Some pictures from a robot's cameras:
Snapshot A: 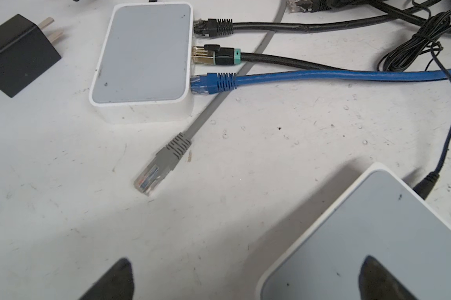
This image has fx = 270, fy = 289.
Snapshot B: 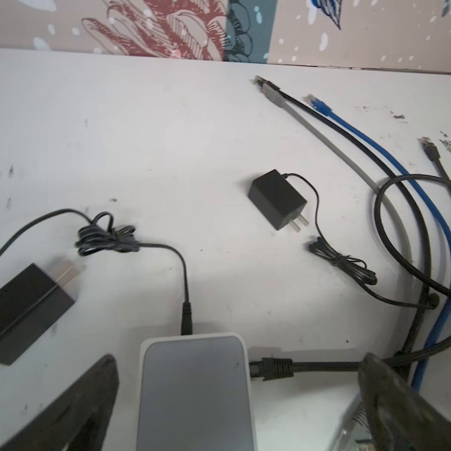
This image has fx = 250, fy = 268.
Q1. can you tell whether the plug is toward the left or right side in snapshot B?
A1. left

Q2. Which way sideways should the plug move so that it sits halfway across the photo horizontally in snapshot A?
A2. right

